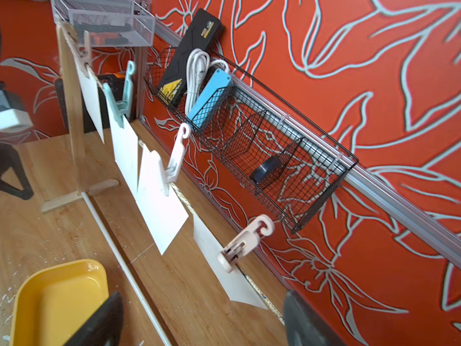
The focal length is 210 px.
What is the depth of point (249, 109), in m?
0.592
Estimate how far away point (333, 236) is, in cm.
54.1
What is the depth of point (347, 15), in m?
0.385
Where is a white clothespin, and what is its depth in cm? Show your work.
Location: (171, 172)
Edges: (164, 190), (188, 125)
Size in the image = sqrt((188 - 164)^2 + (190 - 125)^2) = 69 px
Real size ≈ 6.7 cm
Distance = focal length * real size / size in the image = 210 * 6.7 / 69 = 20.4 cm
